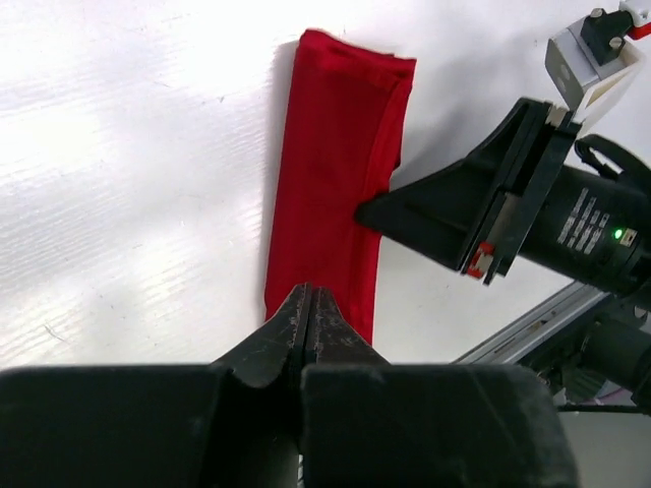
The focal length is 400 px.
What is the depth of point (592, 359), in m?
0.422
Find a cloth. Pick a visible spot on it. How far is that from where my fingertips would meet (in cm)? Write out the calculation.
Where the fingertips would meet: at (312, 293), depth ~ 14.9 cm
Cloth: at (349, 94), depth ~ 23.3 cm
Forward = object depth - fingertip depth = 23.3 - 14.9 = 8.4 cm
Right of the fingertips ~ 1.8 cm
Down from the fingertips ~ -10.8 cm
Distance = sqrt(forward**2 + right**2 + down**2) = sqrt(8.4**2 + 1.8**2 + (-10.8)**2) = 13.8 cm
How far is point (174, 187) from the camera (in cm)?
22.4
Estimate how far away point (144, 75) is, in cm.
20.3
